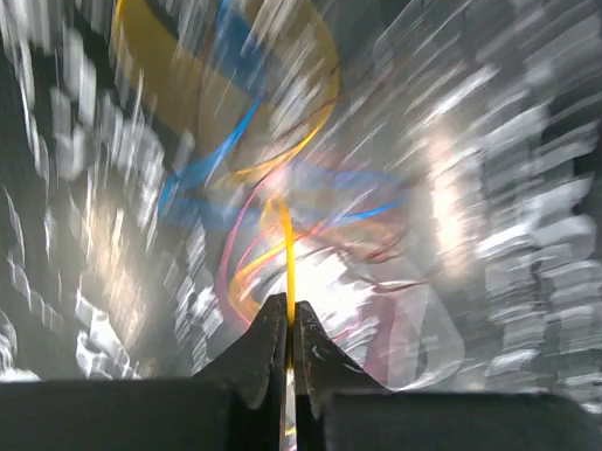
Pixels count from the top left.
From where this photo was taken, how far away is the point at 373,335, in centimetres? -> 33.5 centimetres
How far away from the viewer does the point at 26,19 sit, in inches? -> 10.1 inches
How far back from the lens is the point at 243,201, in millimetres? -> 298 millimetres
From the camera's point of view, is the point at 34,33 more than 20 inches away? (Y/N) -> N
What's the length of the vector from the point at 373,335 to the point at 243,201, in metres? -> 0.138 metres
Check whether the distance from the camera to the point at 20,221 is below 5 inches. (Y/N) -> N
